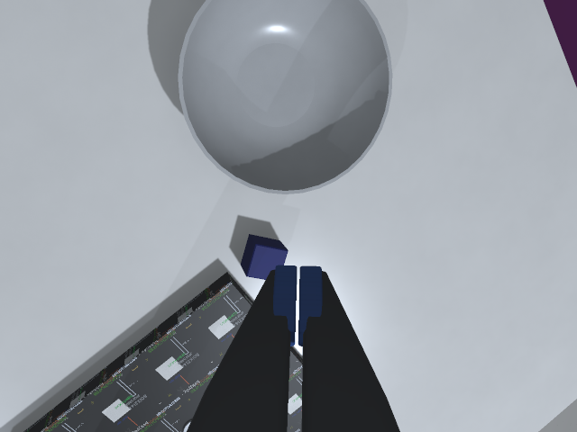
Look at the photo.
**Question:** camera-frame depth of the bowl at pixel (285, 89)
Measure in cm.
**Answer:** 39.9

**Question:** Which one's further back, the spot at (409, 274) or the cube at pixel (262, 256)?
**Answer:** spot at (409, 274)

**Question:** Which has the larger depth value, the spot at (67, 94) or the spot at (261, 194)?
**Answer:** spot at (261, 194)

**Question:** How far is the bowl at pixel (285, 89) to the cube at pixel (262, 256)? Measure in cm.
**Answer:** 14.6

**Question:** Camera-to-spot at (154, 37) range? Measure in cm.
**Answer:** 36.4

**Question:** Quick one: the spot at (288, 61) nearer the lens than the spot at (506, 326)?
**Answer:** Yep

